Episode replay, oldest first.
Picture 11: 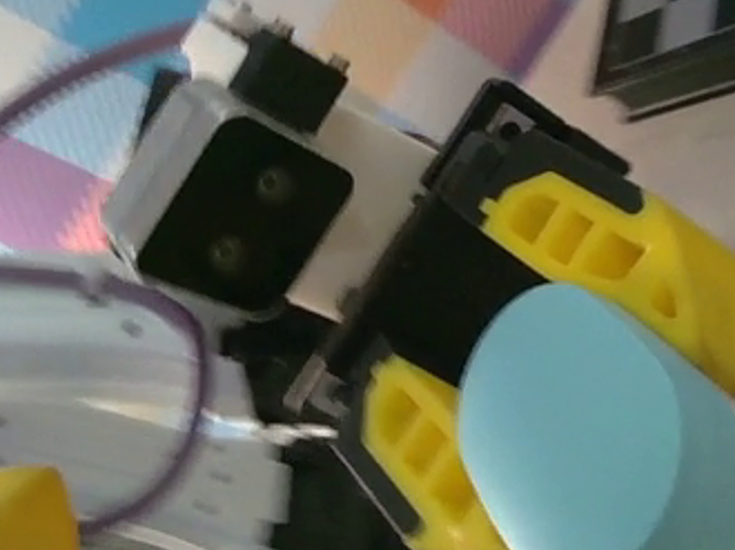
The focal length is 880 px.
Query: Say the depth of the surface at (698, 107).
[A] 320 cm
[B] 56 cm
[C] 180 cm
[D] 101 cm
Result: [B] 56 cm
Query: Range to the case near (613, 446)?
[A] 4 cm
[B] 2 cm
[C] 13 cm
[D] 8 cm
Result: [C] 13 cm
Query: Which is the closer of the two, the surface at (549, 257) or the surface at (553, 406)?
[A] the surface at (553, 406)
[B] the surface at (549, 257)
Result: [A] the surface at (553, 406)
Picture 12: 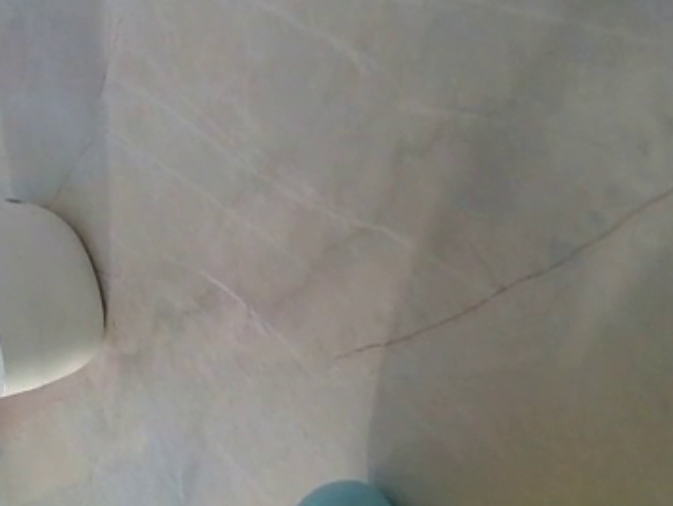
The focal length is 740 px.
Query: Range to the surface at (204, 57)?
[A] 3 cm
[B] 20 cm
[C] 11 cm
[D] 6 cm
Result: [C] 11 cm
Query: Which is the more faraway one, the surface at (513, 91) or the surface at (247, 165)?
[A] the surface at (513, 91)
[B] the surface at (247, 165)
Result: [B] the surface at (247, 165)
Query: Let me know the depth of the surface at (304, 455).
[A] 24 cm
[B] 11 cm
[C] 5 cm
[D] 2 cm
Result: [B] 11 cm
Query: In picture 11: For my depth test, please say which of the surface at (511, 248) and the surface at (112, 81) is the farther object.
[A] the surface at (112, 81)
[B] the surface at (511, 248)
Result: [A] the surface at (112, 81)
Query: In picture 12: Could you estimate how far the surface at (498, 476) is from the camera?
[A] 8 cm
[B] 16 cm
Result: [A] 8 cm
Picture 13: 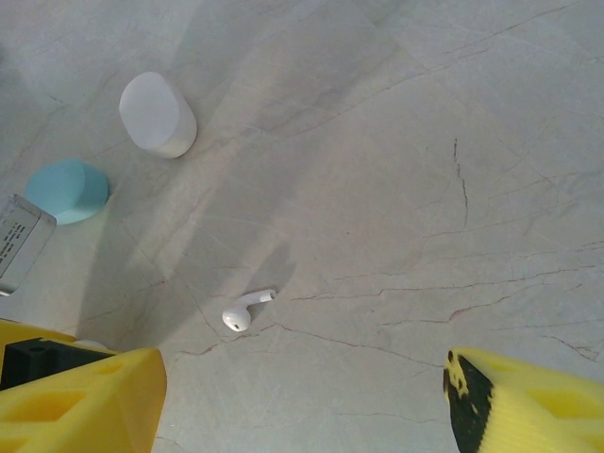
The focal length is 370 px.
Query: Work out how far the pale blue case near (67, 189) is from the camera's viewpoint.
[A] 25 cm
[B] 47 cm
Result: [A] 25 cm
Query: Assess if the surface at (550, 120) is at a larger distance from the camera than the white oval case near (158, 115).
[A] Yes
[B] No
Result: [B] No
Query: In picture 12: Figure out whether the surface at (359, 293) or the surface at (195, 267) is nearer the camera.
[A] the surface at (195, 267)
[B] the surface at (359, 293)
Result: [B] the surface at (359, 293)
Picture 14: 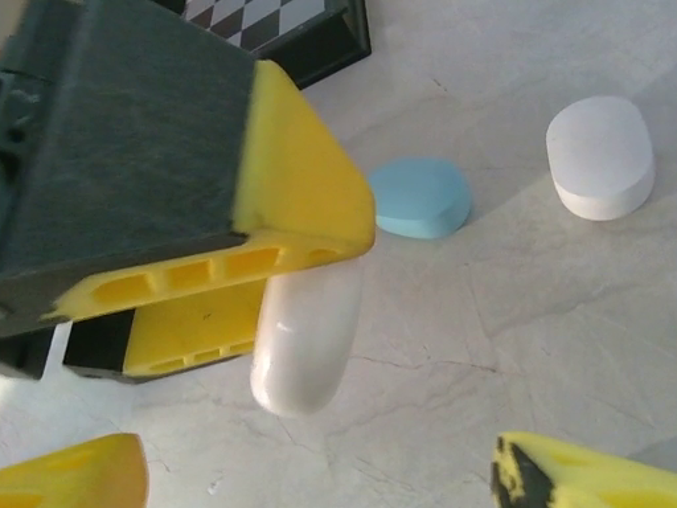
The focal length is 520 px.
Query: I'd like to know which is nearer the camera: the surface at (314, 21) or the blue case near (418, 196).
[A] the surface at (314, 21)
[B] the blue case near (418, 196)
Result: [B] the blue case near (418, 196)
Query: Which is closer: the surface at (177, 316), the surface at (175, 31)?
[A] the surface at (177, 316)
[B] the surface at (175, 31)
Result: [B] the surface at (175, 31)
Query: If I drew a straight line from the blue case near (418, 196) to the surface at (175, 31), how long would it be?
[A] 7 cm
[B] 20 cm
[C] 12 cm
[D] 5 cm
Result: [B] 20 cm
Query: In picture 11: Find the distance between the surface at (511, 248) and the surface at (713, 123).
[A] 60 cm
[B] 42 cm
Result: [B] 42 cm
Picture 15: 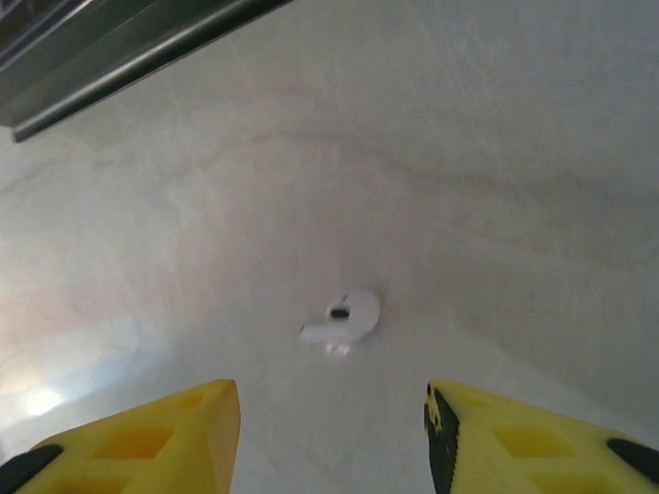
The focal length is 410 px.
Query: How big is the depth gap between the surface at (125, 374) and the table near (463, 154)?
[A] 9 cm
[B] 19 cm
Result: [A] 9 cm
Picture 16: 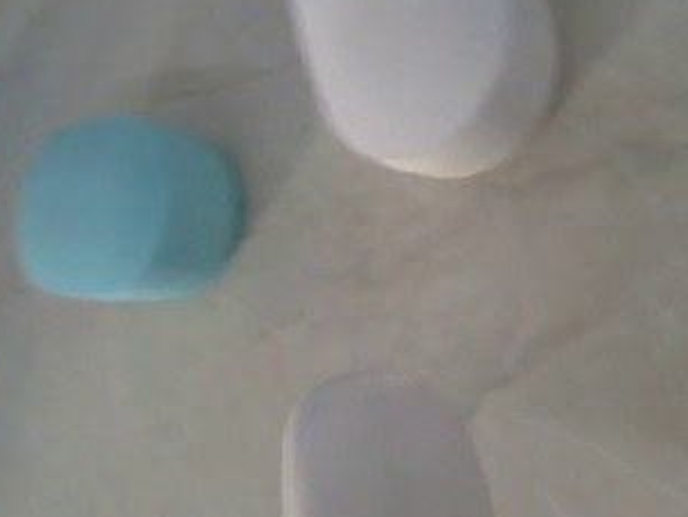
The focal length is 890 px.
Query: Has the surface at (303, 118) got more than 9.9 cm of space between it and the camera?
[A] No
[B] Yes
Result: [B] Yes
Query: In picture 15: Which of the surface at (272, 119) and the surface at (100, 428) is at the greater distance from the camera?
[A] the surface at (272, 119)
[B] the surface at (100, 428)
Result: [A] the surface at (272, 119)
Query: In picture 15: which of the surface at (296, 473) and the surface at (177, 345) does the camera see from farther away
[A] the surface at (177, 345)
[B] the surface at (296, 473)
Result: [A] the surface at (177, 345)
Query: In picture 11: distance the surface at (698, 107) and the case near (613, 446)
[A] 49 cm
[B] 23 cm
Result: [A] 49 cm
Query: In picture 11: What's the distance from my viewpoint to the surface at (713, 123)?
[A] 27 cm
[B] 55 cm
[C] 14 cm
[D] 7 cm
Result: [B] 55 cm
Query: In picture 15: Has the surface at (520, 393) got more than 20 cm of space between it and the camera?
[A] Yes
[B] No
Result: [B] No
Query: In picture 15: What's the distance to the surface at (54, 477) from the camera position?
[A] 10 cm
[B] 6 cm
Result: [B] 6 cm
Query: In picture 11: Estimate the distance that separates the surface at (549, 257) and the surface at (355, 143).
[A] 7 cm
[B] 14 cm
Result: [A] 7 cm
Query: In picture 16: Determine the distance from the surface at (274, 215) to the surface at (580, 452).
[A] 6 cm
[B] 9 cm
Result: [B] 9 cm
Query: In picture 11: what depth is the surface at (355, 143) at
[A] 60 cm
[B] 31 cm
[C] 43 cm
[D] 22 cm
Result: [D] 22 cm
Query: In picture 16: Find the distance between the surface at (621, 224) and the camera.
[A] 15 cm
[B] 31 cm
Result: [A] 15 cm
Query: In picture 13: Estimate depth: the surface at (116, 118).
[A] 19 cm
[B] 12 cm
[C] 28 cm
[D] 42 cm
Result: [C] 28 cm
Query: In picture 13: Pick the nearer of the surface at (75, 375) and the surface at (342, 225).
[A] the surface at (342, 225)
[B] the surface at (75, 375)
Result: [B] the surface at (75, 375)
